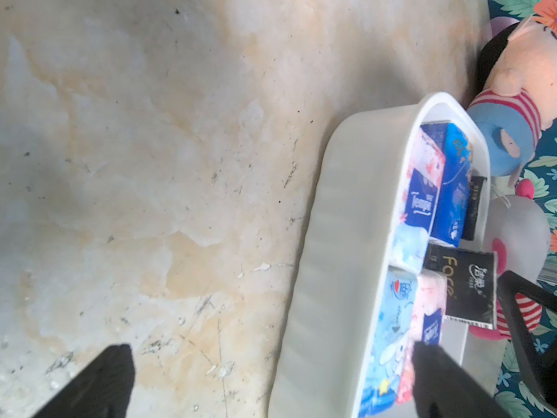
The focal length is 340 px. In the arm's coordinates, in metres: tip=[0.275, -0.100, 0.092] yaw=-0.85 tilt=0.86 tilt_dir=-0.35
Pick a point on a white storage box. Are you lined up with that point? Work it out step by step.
White storage box: at (342, 270)
Spot straight below the gripper: (154, 279)
Error right in the image ≈ 0.086 m
Error up in the image ≈ -0.009 m (measured parallel to the ground, though from here the point appears above the landing spot)
Image right, in the arm's axes = (cos(yaw), sin(yaw)) = (cos(-0.85), sin(-0.85)) = (0.660, -0.751)
Image up, in the arm's axes = (-sin(yaw), cos(yaw)) = (0.751, 0.660)
Move = error right · image right + error up · image up = 0.086 · (0.660, -0.751) + (-0.009) · (0.751, 0.660) = (0.050, -0.071) m
New position = tip + move = (0.275, -0.100) + (0.050, -0.071) = (0.325, -0.171) m
Distance to move = √(0.050² + (-0.071)²) = 0.087 m
Lined up (within 0.02 m)? 0.087 ≥ 0.02, so no
